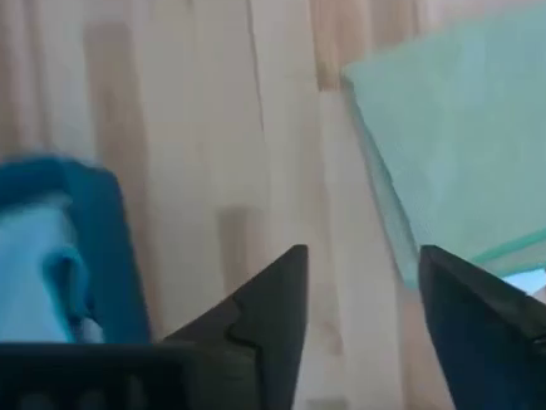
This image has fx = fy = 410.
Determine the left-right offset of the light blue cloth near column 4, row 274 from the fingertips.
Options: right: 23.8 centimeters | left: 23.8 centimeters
left: 23.8 centimeters
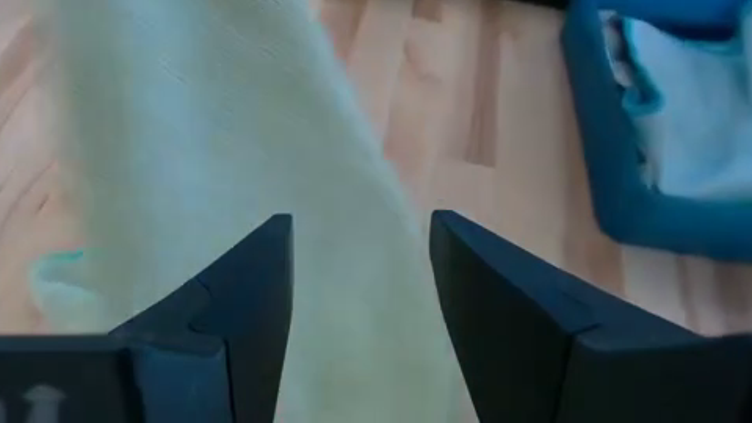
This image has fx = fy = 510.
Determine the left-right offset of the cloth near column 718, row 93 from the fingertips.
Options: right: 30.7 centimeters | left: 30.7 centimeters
right: 30.7 centimeters
